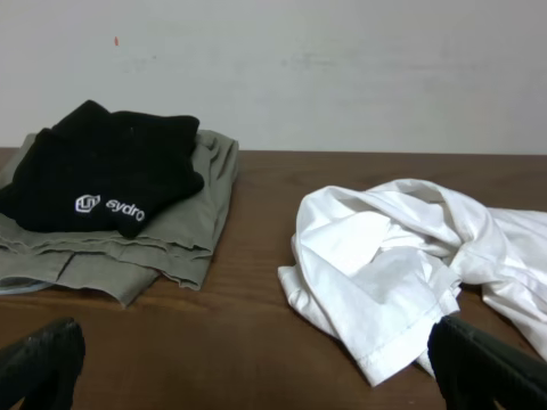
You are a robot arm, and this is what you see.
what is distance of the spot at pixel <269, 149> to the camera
~62.2 centimetres
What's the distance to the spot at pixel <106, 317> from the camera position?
~30.7 centimetres
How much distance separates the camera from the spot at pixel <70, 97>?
~56.3 centimetres
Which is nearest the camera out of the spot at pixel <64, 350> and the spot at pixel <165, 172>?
the spot at pixel <64, 350>
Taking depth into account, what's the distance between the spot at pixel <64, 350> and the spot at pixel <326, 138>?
~56.6 centimetres
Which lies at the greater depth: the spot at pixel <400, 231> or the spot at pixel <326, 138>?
the spot at pixel <326, 138>
